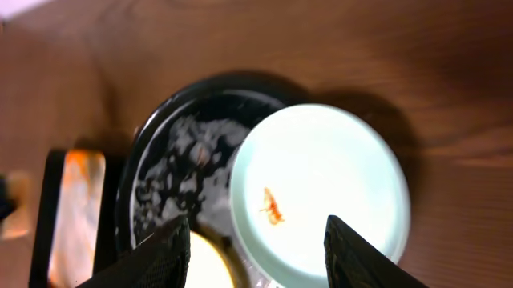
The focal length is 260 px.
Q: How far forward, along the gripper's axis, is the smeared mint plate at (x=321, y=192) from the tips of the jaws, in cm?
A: 14.9 centimetres
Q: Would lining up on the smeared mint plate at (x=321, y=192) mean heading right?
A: yes
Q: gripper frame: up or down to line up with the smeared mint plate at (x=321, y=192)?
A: down
